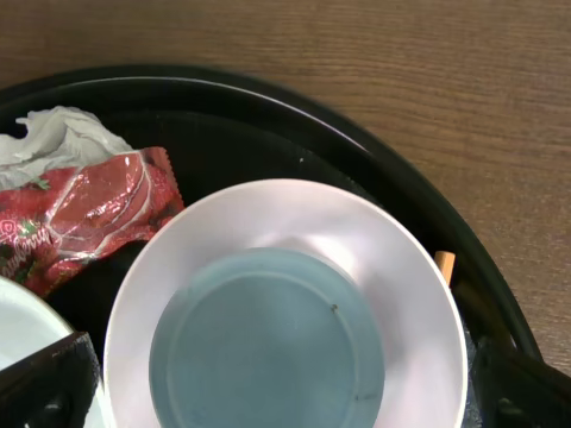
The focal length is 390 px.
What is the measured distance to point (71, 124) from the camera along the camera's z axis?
18.1 centimetres

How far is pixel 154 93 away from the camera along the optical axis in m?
0.19

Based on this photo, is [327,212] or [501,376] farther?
[327,212]

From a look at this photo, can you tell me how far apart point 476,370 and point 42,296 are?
18.3 cm

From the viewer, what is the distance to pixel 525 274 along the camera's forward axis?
0.587 feet

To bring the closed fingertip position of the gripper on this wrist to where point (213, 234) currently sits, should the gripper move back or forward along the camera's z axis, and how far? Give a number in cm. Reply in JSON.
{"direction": "forward", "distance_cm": 5.1}

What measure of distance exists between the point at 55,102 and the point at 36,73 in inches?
1.80

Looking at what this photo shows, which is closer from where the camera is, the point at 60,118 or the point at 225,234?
the point at 225,234

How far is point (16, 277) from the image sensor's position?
18.5 centimetres

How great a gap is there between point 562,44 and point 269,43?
0.508 ft

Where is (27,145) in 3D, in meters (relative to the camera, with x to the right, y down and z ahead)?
(-0.123, -0.033, 0.180)

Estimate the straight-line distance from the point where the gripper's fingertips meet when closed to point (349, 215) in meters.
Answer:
0.06

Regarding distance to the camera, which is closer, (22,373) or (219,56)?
(22,373)

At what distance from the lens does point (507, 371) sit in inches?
3.18

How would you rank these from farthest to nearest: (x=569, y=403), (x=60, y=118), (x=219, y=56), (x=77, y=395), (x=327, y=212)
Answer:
(x=219, y=56)
(x=60, y=118)
(x=327, y=212)
(x=77, y=395)
(x=569, y=403)

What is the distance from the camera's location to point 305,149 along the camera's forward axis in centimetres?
19.2

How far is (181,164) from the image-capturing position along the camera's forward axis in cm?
19.6

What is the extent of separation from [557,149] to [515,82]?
40 millimetres

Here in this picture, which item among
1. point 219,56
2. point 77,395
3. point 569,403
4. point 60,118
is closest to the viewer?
point 569,403

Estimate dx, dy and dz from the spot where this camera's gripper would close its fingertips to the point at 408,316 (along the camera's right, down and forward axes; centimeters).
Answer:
(4.5, 0.2, 4.2)

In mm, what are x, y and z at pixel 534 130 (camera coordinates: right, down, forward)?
(125, -42, 194)

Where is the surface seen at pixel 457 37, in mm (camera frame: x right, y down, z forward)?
(93, -95, 208)

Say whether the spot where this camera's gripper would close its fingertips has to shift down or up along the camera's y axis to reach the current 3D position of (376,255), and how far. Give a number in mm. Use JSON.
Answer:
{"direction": "up", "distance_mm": 20}

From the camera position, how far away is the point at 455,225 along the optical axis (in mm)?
162

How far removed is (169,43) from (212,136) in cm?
6.7

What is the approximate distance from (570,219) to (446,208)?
70mm

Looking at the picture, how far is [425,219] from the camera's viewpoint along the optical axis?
0.550 ft
